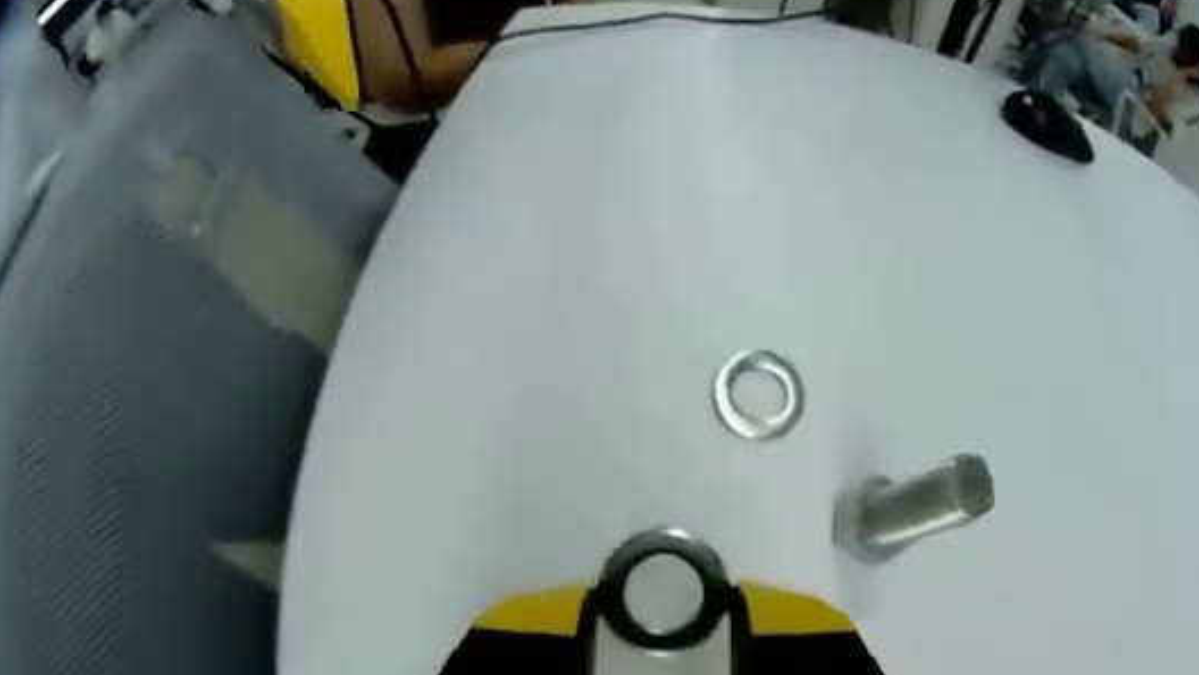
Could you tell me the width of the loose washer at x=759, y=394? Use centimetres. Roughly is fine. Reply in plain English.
I'd estimate 4 cm.
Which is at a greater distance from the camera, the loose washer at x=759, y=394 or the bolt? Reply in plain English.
The loose washer.
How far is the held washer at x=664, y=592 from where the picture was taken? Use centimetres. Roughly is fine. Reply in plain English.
Depth: 15 cm.
